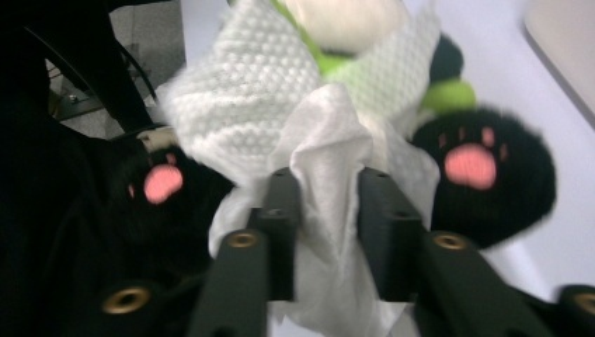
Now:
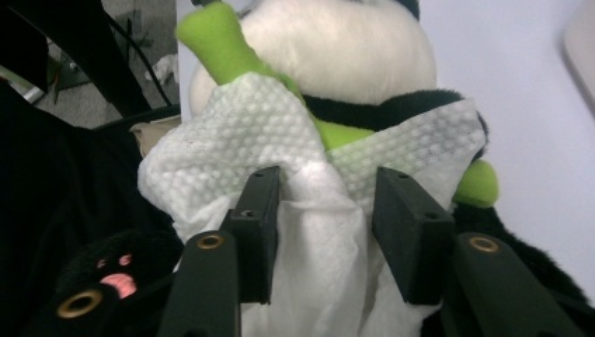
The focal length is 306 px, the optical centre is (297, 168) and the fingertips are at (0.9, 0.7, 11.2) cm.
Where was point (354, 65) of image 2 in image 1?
[352, 21]
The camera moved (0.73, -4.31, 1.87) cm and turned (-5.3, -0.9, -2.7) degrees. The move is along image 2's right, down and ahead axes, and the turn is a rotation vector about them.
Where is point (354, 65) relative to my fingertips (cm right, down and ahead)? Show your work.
Match in image 1: (352, 21)
Lens distortion: small
Without the rotation = (352, 21) rotated by (5.3, 0.9, 2.7) degrees = (368, -13)
Shift in y = -13 - 65 = -78 px
Pixels from centre = -13 - 168 = -181 px
Depth = (focal length * move down - pixels from centre * move ahead) / shift = (306 * (-4.31) - (-181) * 1.87) / (-78) = (-1318.86 - (-338.47)) / (-78) = -980.39 / (-78) = 12.6 cm
Right of the camera = (x - centre x) * depth / focal length = (354 - 297) * 12.6 / 306 = 2.3 cm
Down from the camera = (y - centre y) * depth / focal length = (65 - 168) * 12.6 / 306 = -4.2 cm
Offset = (right, down, depth) - fingertips = (2.3, -4.2, 12.6) - (0.9, 0.7, 11.2) = (1.4, -4.9, 1.4) cm
Between the fingers? no
